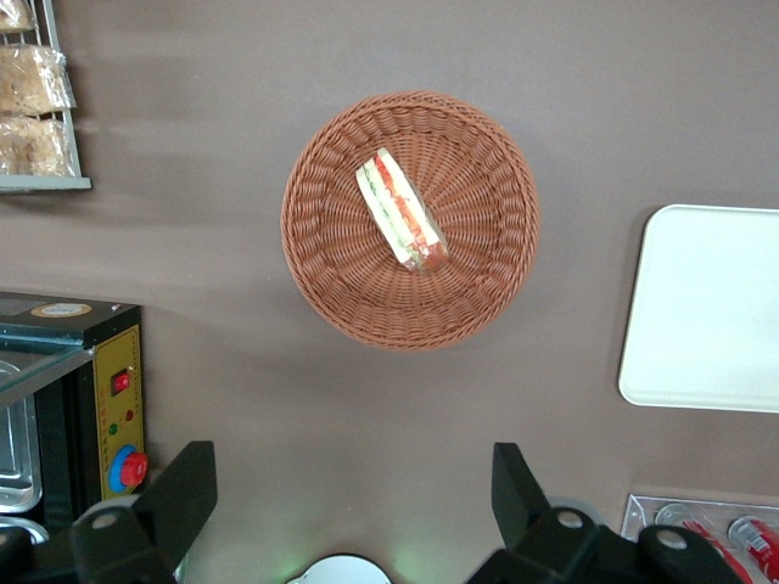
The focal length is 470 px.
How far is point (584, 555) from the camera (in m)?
0.09
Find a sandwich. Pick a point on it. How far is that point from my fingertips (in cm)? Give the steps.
Where the fingertips would meet: at (357, 449), depth ≈ 16.3 cm
Sandwich: at (401, 225), depth ≈ 48.1 cm
Ahead = object depth - fingertip depth = 48.1 - 16.3 = 31.8 cm
Right of the fingertips ≈ 2.1 cm
Down from the fingertips ≈ -12.6 cm
Distance = √(ahead² + right² + down²) = √(31.8² + 2.1² + (-12.6)²) = 34.3 cm
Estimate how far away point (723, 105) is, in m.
0.55
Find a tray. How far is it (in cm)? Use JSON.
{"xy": [712, 316], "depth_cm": 60.5}
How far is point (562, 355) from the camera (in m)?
0.62
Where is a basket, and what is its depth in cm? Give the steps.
Position in the image: (317, 280)
Edge pixels: (280, 220), (538, 220)
Apparent span = 538 - 280 = 258 px
Real span ≈ 29.2 cm
Distance from the camera = focal length × real span / apparent span = 470 × 29.2 / 258 = 53.2 cm
